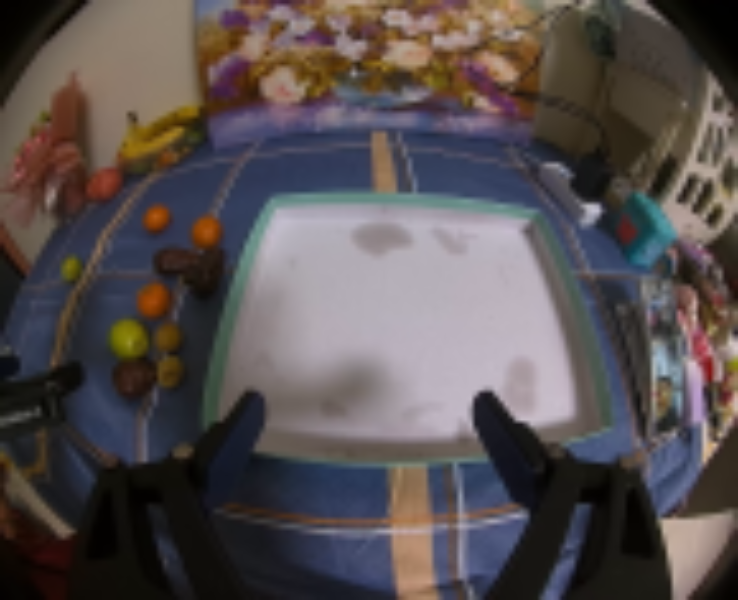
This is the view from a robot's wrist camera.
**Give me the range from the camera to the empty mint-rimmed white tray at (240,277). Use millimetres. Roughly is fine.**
approx. 210 millimeters

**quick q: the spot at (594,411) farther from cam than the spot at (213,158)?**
no

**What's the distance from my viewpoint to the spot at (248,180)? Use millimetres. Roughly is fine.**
approx. 322 millimeters

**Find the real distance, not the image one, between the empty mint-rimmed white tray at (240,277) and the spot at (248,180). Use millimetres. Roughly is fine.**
approx. 195 millimeters

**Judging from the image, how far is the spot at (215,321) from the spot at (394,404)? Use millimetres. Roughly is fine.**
approx. 162 millimeters

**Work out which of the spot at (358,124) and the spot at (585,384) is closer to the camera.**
the spot at (585,384)

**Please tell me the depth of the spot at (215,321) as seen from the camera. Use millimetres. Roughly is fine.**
approx. 219 millimeters

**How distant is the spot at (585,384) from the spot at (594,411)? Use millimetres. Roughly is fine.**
approx. 25 millimeters

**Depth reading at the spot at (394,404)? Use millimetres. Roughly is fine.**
approx. 185 millimeters

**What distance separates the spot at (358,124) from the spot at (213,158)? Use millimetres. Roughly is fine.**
approx. 254 millimeters

